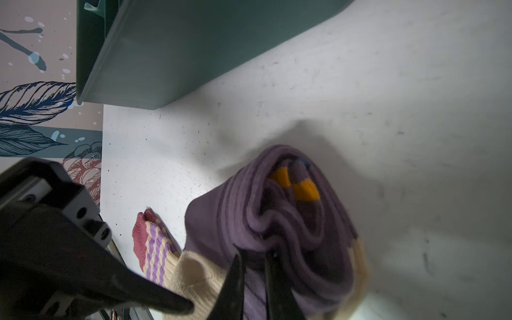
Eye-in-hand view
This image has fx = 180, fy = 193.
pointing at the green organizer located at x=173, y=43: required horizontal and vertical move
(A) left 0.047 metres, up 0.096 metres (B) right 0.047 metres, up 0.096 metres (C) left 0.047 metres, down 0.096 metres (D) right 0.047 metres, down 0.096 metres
A
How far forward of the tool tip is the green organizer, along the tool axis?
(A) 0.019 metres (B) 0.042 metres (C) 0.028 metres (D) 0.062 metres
D
